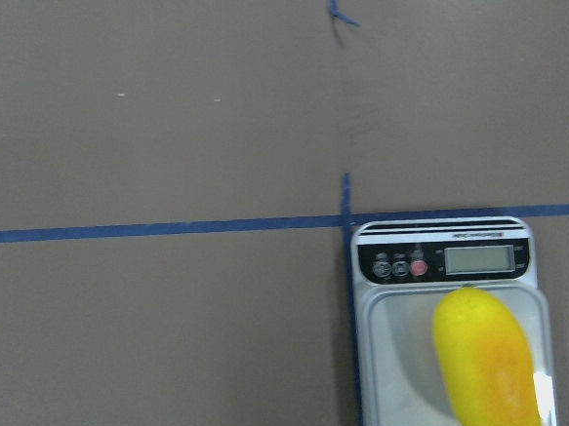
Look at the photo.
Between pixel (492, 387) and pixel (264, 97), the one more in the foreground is pixel (492, 387).
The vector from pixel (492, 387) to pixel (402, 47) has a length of 28.7 cm.
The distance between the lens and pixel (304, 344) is 39.0 cm.
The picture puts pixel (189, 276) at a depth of 39.6 cm.
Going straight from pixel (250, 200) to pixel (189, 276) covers 8.5 cm.
